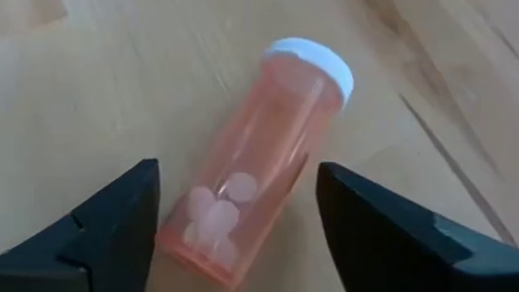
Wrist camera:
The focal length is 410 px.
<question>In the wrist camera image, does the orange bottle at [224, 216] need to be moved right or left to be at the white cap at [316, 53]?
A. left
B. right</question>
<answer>B.</answer>
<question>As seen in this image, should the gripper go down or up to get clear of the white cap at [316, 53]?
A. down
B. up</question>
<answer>A.</answer>
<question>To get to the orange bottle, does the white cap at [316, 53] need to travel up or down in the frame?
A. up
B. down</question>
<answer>B.</answer>
